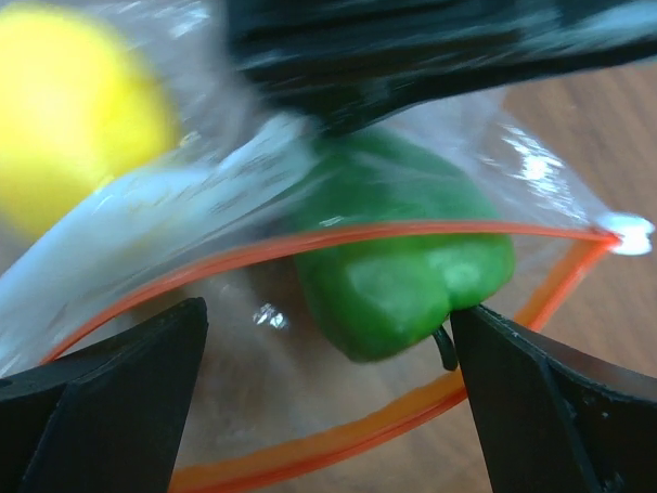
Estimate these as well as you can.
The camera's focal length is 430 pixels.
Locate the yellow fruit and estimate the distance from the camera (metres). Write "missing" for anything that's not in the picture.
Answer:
(58, 107), 0.118 m
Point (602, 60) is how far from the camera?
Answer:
0.077 m
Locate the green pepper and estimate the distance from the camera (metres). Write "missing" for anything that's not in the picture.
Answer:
(399, 270), 0.122 m
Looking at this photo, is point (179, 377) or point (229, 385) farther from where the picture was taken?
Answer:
point (229, 385)
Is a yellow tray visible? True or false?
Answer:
false
